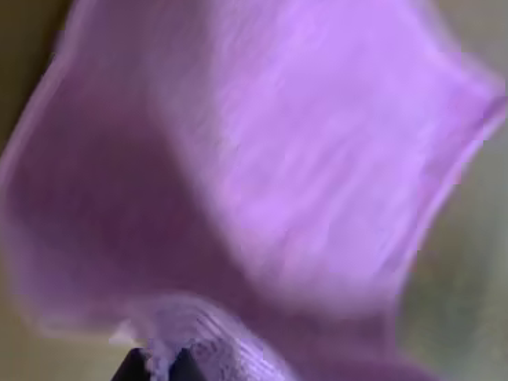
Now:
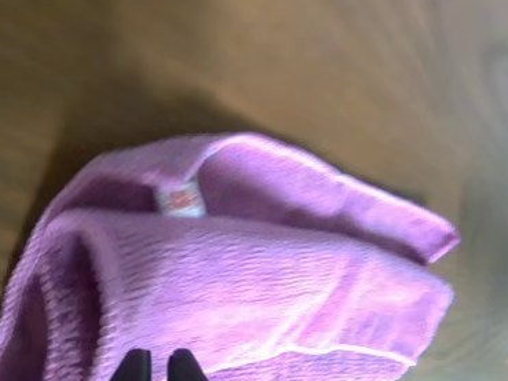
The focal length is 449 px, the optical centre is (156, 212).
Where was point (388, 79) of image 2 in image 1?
out of view
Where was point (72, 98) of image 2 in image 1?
out of view
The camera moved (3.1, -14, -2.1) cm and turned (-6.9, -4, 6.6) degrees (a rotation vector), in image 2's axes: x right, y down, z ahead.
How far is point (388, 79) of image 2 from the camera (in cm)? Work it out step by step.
In image 1: out of view, so can't triangulate
Depth ≈ 24.2 cm
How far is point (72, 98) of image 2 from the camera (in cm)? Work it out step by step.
In image 1: out of view, so can't triangulate
Depth ≈ 14.0 cm
